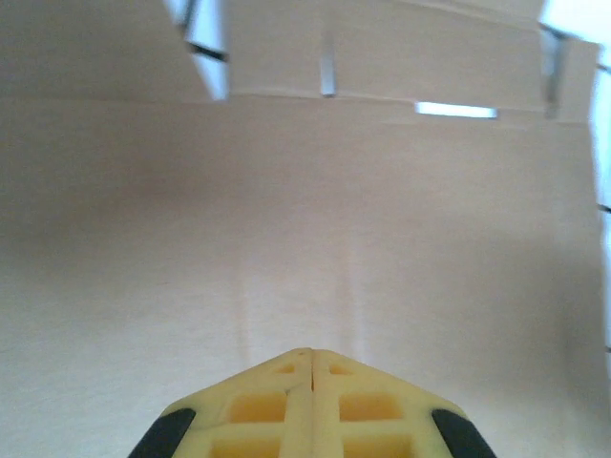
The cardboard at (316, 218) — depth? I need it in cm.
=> 16.6 centimeters.
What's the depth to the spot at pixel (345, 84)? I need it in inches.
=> The depth is 6.8 inches.
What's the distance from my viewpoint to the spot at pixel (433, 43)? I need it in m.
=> 0.196 meters, roughly.
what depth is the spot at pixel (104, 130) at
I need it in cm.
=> 13.0 centimeters or so.
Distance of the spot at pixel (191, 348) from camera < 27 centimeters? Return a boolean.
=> true
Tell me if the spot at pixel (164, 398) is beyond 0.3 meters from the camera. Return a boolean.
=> false
